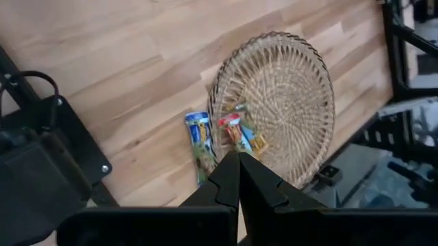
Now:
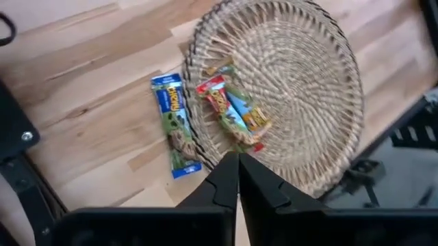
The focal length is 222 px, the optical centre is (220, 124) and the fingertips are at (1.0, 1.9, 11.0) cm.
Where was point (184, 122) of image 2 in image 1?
[209, 149]
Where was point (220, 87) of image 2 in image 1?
[236, 122]
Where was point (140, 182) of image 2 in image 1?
[174, 193]
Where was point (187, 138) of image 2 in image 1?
[210, 160]
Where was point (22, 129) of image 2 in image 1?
[101, 164]
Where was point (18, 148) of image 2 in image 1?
[99, 177]
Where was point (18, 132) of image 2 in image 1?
[99, 166]
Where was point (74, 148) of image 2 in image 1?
[130, 171]
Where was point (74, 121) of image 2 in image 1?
[130, 151]
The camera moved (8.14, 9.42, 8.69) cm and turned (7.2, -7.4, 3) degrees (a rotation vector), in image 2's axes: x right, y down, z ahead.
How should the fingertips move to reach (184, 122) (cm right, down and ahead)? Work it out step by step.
In image 1: (209, 149)
Lens distortion: small
With the camera's turn undone = (209, 149) rotated by (-7.2, 7.4, -3) degrees = (240, 178)
Disparity in x = 240 - 184 = 56 px
Pixels from centre = 240 - 220 = 20 px
Depth = (focal length * move right - pixels from centre * move ahead) / disparity = (222 * 8.14 - 20 * 8.69) / 56 = (1807.08 - 173.8) / 56 = 1633.28 / 56 = 29.2 cm
Right of the camera = (x - centre x) * depth / focal length = (184 - 220) * 29.2 / 222 = -4.7 cm
Down from the camera = (y - centre y) * depth / focal length = (122 - 124) * 29.2 / 222 = -0.3 cm
Offset = (right, down, depth) - fingertips = (-4.7, -0.3, 29.2) - (1.0, 1.9, 11.0) = (-5.7, -2.2, 18.2) cm
Between the fingers? no
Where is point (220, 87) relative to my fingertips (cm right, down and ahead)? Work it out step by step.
In image 1: (236, 122)
Lens distortion: small
With the camera's turn undone = (236, 122) rotated by (-7.2, 7.4, -3) degrees = (266, 149)
Disparity in y = 149 - 87 = 62 px
Pixels from centre = 149 - 124 = 25 px
Depth = (focal length * move down - pixels from centre * move ahead) / disparity = (222 * 9.42 - 25 * 8.69) / 62 = (2091.24 - 217.25) / 62 = 1873.99 / 62 = 30.2 cm
Right of the camera = (x - centre x) * depth / focal length = (220 - 220) * 30.2 / 222 = 0.0 cm
Down from the camera = (y - centre y) * depth / focal length = (87 - 124) * 30.2 / 222 = -5.0 cm
Offset = (right, down, depth) - fingertips = (0.0, -5.0, 30.2) - (1.0, 1.9, 11.0) = (-1.0, -6.9, 19.2) cm
Between the fingers? no
